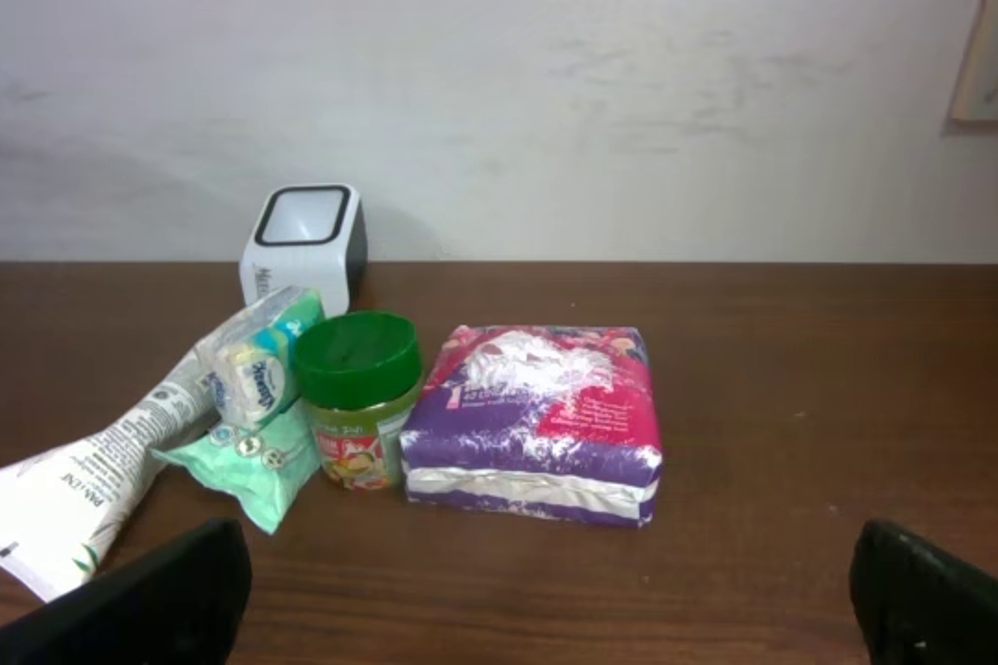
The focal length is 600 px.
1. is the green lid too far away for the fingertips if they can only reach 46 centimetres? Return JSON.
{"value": false}
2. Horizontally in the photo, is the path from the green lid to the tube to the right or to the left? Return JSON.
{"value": "left"}
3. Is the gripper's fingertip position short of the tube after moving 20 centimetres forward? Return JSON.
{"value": false}
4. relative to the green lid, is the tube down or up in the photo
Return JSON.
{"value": "down"}
